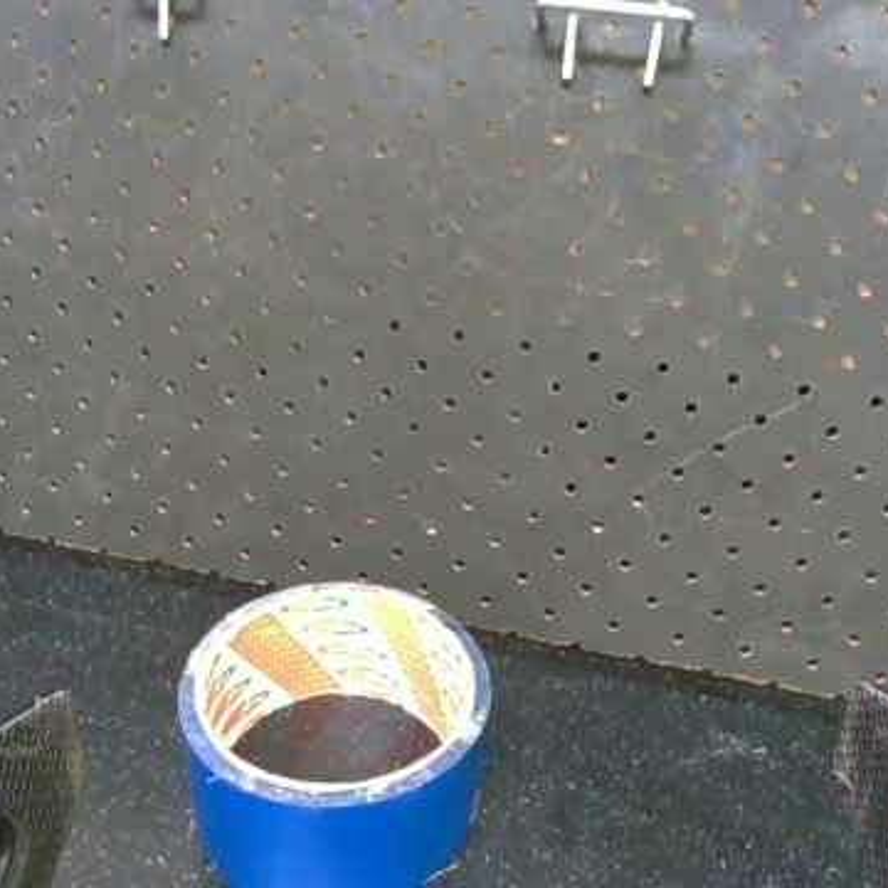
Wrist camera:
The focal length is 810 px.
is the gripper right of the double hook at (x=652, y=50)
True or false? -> False.
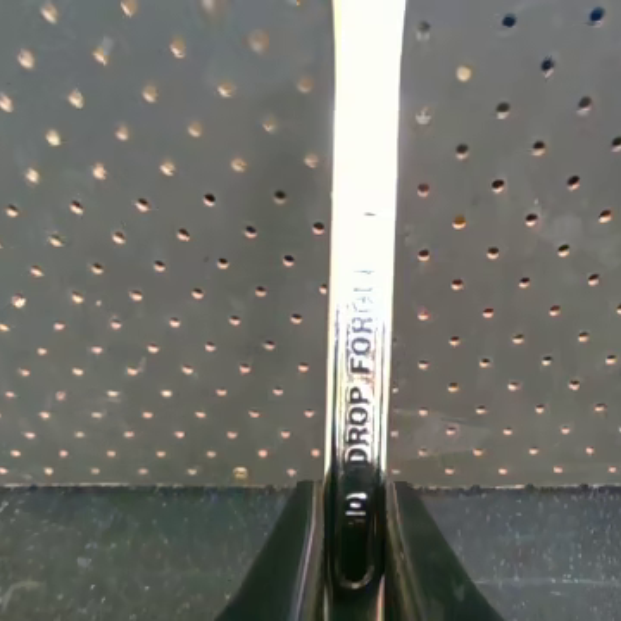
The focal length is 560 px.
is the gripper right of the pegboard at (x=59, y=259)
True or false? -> True.
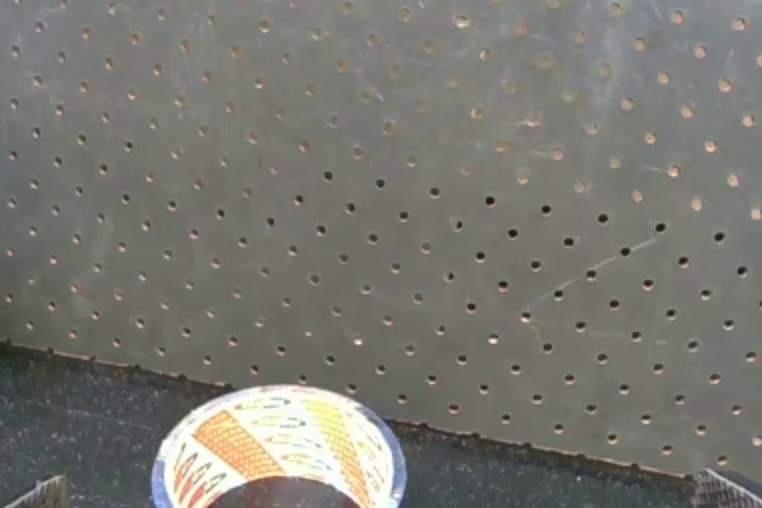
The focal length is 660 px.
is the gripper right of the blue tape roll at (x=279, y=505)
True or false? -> True.
